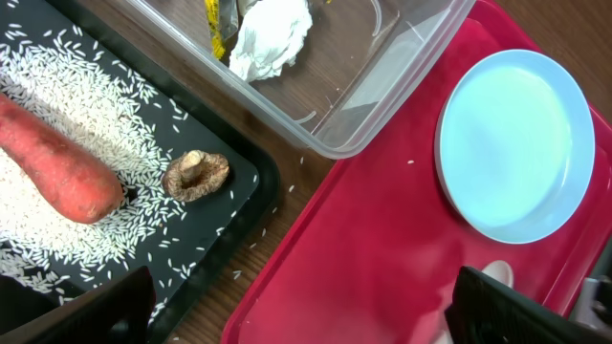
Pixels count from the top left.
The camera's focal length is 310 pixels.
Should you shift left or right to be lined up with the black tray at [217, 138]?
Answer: Hmm, left.
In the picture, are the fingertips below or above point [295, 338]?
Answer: In the picture, the fingertips are above point [295, 338].
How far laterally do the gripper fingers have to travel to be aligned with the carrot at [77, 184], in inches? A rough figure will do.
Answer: Close to 5 inches to the left.
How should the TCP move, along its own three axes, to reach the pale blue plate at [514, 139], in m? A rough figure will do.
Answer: The fingertips will meet the pale blue plate at [514, 139] after a gripper-frame move of 0.21 meters to the right, 0.04 meters down and 0.23 meters forward.
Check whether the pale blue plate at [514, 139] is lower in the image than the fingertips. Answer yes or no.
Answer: No.
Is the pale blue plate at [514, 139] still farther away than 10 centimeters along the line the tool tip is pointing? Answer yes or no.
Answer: Yes
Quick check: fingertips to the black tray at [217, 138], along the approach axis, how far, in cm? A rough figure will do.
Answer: Roughly 16 centimeters ahead of the tips.
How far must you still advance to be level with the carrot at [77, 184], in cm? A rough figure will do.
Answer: Roughly 9 centimeters.
